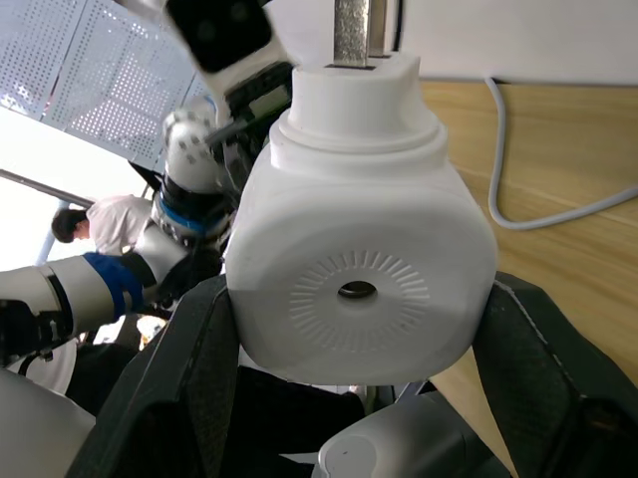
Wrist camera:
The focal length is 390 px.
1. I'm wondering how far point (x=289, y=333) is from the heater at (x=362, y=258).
Around 2.6 cm, point to point.
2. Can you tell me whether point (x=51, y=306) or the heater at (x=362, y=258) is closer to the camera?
Looks like the heater at (x=362, y=258).
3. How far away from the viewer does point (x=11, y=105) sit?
112.7 cm.
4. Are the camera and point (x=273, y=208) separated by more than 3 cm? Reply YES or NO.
YES.
